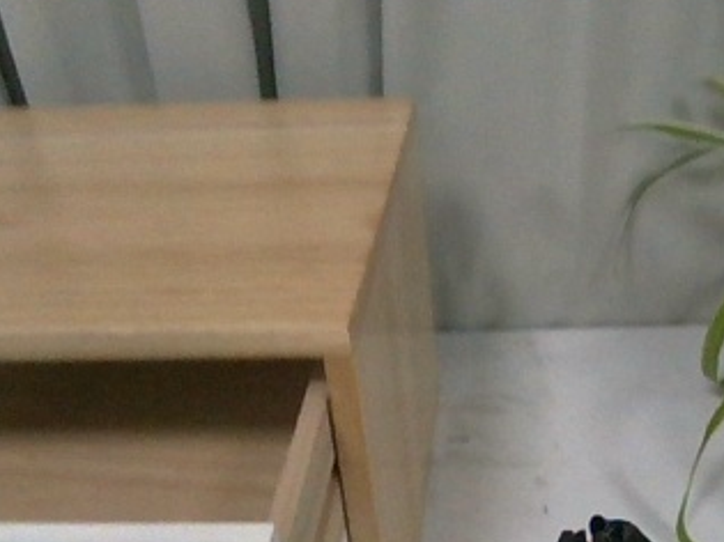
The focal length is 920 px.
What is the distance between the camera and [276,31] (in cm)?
57.5

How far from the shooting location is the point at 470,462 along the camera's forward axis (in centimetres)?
55.3

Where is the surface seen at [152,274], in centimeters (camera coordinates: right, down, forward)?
(-7.9, 0.2, 36.3)

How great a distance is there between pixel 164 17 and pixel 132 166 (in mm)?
133

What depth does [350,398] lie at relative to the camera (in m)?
0.324

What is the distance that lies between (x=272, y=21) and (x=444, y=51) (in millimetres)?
105

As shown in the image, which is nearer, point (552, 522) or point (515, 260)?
point (552, 522)

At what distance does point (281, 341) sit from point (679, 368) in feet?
1.264

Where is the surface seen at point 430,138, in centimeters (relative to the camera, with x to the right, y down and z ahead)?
(4.6, -8.6, 60.5)

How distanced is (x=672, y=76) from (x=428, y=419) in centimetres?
26.1

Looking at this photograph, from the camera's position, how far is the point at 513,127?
1.951 ft

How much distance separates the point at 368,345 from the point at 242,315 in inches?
2.01

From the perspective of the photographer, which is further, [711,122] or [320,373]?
[711,122]

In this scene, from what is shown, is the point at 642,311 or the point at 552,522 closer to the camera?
the point at 552,522

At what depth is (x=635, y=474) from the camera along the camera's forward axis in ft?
1.727

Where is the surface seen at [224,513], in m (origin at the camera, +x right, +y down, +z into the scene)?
(-0.052, 0.093, 0.352)

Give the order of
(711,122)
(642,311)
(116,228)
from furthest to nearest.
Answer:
1. (642,311)
2. (711,122)
3. (116,228)

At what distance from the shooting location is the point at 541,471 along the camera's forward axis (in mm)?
537

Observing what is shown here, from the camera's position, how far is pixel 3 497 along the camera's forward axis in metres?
0.377

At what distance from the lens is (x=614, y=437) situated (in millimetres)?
556

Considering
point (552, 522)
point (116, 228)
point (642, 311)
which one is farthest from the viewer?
point (642, 311)

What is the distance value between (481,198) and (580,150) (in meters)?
0.074

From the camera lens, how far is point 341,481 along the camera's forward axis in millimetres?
345
